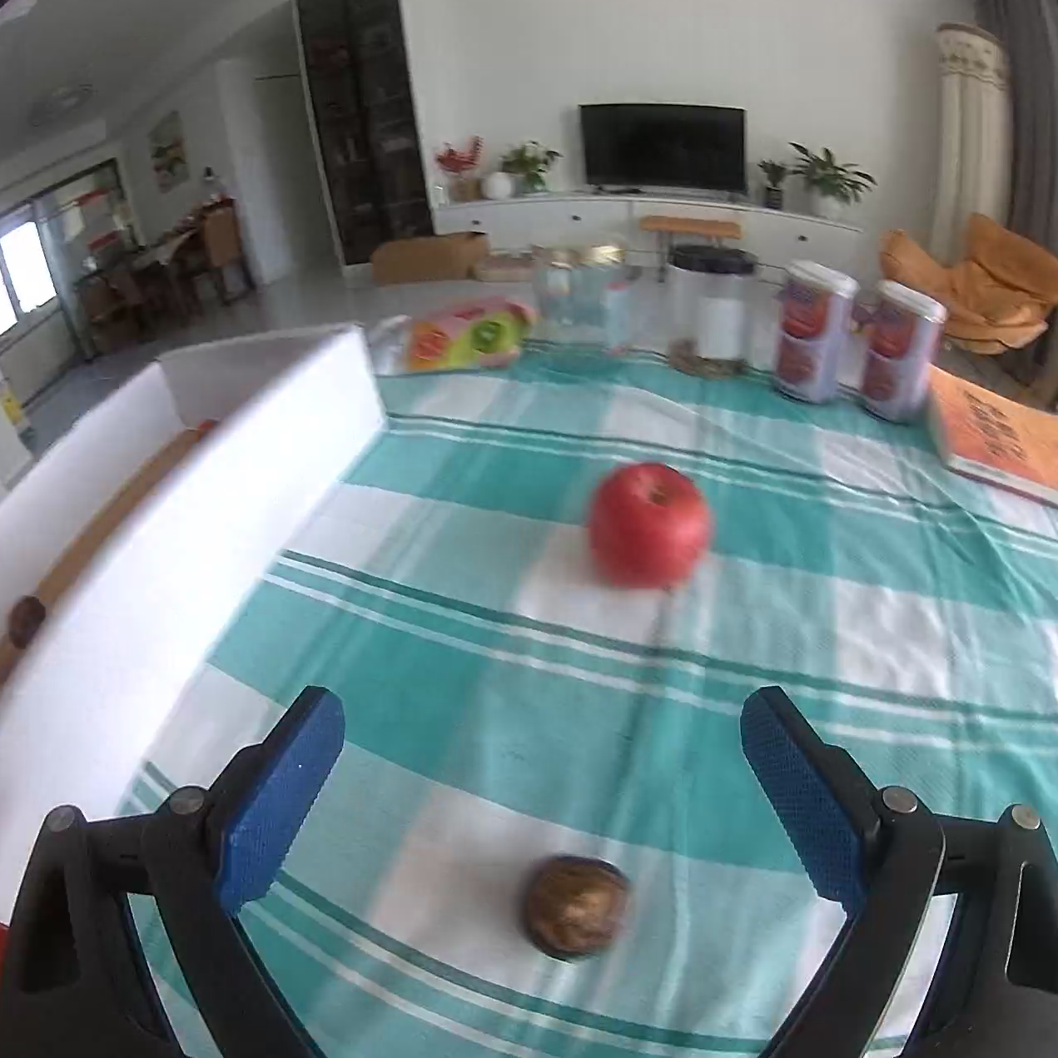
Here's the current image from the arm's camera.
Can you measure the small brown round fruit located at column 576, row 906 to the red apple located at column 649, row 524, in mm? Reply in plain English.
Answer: I'd say 173 mm.
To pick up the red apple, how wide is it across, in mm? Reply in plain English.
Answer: It's about 66 mm across.
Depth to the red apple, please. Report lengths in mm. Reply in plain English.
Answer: Its depth is about 246 mm.
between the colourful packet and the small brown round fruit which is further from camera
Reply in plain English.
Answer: The colourful packet is the more distant one.
